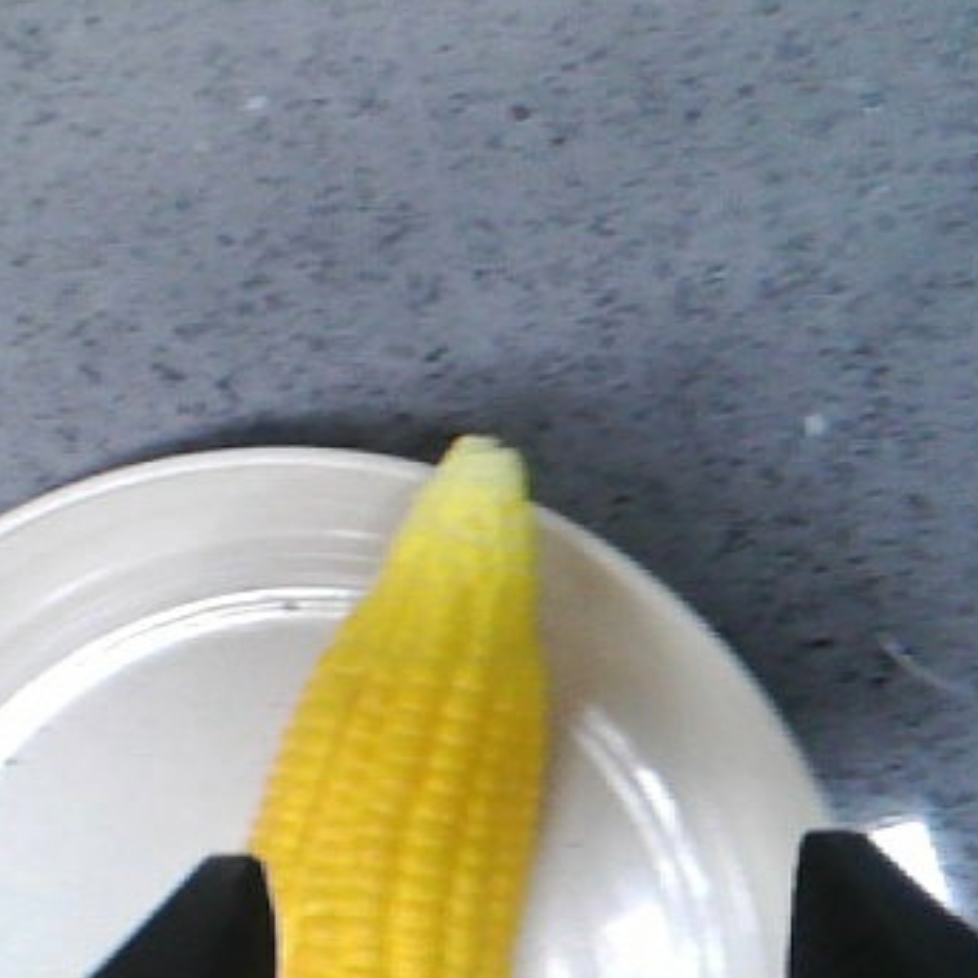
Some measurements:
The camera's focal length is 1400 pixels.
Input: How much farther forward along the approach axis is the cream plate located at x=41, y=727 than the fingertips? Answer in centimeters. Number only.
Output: 12.4
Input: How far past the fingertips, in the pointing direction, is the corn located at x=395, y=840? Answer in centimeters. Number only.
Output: 7.7
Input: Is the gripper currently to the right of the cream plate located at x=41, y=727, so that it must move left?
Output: yes
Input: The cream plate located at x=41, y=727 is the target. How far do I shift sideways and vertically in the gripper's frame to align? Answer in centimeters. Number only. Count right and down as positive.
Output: (-8.5, 4.3)
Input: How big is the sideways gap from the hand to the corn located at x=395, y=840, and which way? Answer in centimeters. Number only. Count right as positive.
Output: -1.8
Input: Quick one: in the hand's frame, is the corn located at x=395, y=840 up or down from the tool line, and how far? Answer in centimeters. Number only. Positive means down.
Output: 3.8
